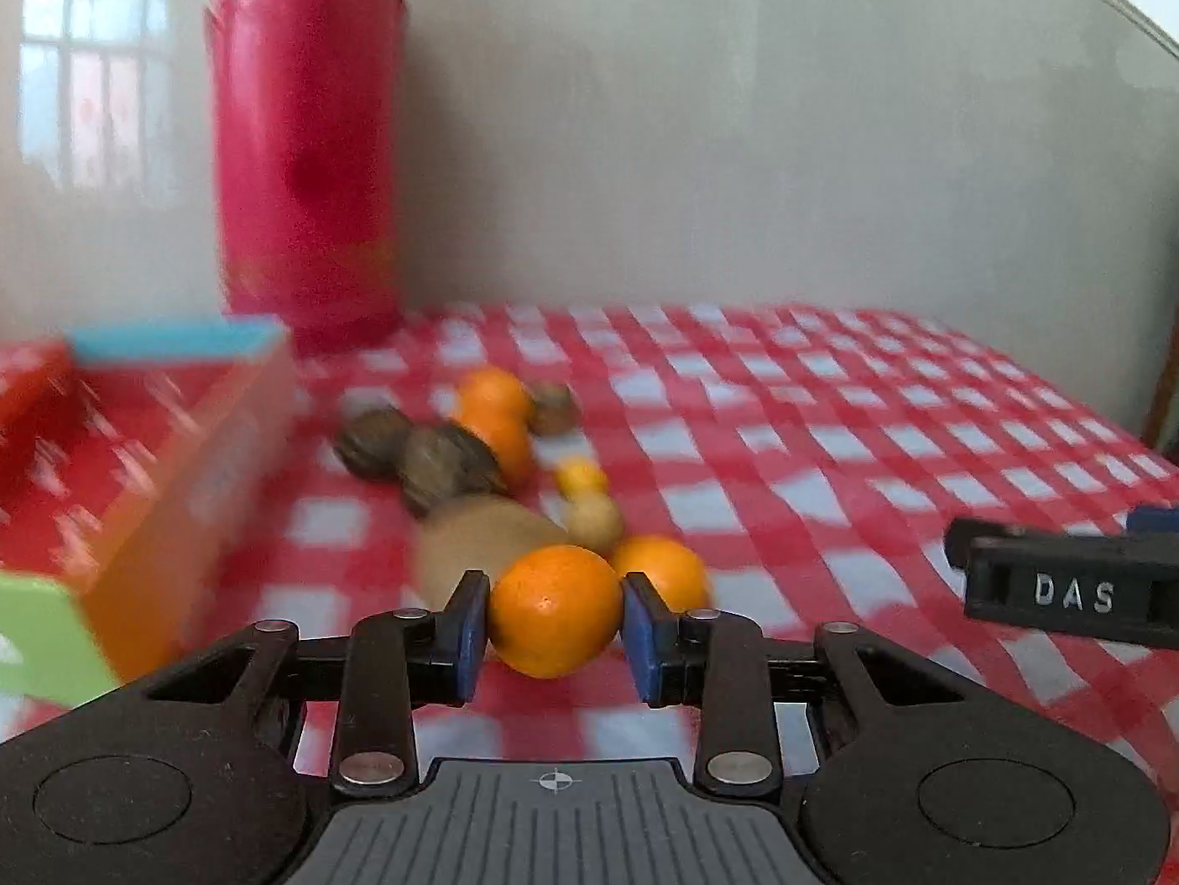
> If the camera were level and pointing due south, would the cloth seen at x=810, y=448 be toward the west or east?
west
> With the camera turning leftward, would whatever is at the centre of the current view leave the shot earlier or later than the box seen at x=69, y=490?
earlier
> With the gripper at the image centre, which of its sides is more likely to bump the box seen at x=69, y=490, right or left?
left
